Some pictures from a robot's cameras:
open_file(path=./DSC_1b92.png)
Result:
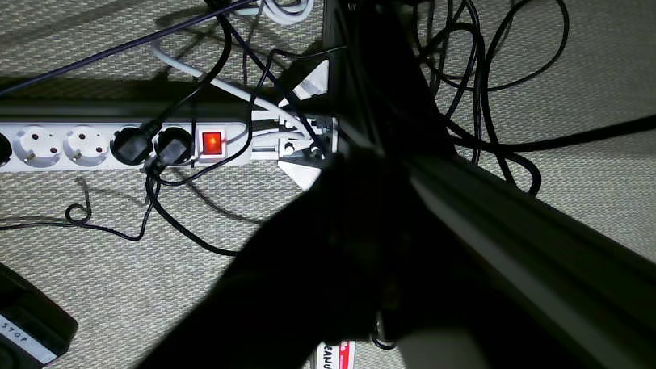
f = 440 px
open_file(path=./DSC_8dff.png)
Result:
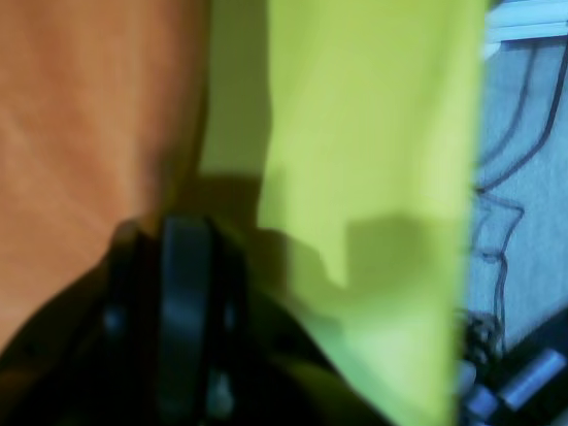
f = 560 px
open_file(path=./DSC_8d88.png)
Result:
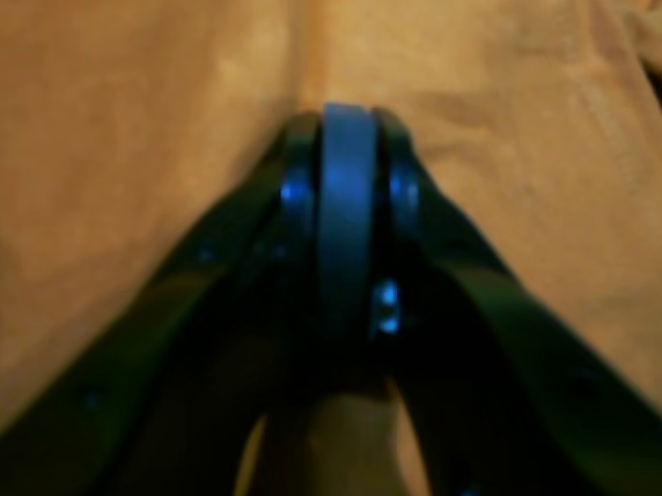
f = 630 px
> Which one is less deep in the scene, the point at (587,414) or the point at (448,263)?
The point at (587,414).
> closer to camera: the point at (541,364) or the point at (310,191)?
The point at (541,364).
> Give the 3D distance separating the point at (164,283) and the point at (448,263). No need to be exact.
4 cm.
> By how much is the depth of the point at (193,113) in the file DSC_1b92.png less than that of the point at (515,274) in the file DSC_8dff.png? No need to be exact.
42 cm.
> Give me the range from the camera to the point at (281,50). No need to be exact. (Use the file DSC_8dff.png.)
17 cm.
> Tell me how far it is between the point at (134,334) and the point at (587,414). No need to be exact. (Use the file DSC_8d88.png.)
5 cm.
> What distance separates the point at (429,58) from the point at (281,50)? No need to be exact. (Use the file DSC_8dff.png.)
4 cm.
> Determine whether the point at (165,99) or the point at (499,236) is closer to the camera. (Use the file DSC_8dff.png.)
The point at (165,99).
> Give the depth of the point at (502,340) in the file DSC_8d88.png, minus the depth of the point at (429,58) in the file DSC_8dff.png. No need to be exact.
-10 cm.
